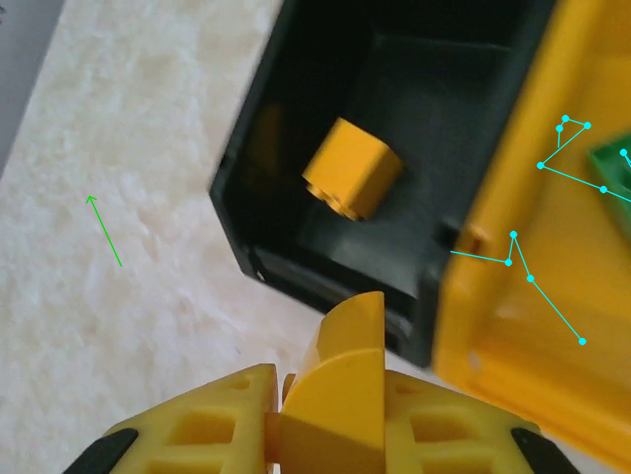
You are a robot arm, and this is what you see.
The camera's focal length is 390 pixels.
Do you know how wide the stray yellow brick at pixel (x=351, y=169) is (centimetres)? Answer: 4.4
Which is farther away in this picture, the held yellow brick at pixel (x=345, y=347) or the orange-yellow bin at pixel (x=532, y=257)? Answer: orange-yellow bin
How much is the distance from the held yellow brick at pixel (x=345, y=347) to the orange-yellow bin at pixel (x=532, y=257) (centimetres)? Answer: 15.2
